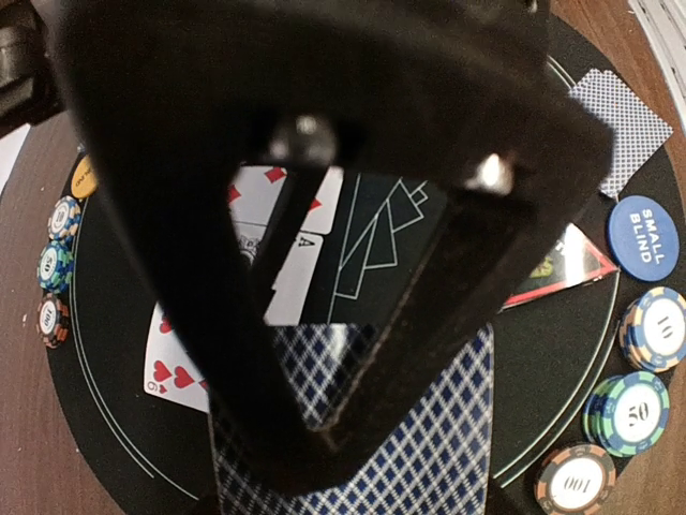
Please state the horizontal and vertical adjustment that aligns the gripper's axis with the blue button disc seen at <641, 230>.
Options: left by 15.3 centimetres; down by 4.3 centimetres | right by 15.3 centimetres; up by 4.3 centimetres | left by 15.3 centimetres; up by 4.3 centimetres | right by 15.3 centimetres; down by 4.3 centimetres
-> right by 15.3 centimetres; up by 4.3 centimetres
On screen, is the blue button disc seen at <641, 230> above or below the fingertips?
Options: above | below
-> above
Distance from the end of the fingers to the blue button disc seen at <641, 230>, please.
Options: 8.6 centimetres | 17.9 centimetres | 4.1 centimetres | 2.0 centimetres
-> 17.9 centimetres
